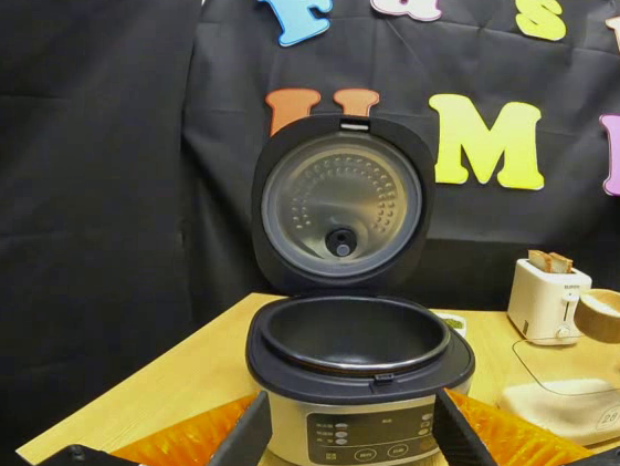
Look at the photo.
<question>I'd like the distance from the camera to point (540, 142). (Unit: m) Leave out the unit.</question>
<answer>0.825</answer>
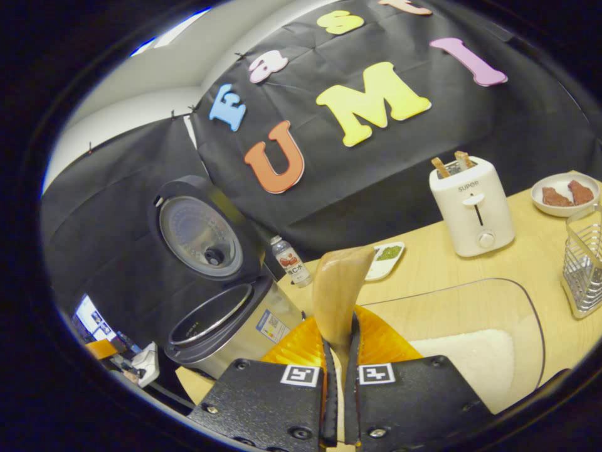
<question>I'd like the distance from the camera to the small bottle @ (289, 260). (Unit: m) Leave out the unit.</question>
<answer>0.565</answer>
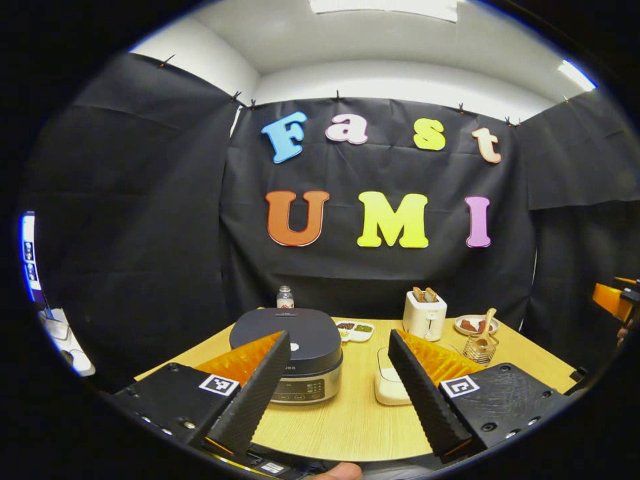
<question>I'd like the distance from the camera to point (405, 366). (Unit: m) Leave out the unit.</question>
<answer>0.097</answer>
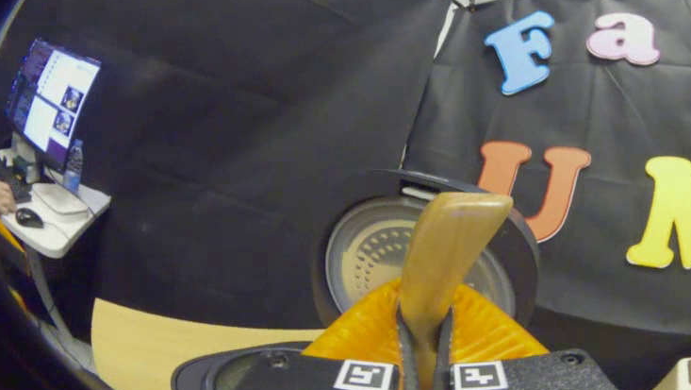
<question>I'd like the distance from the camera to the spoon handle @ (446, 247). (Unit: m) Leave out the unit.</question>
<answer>0.089</answer>
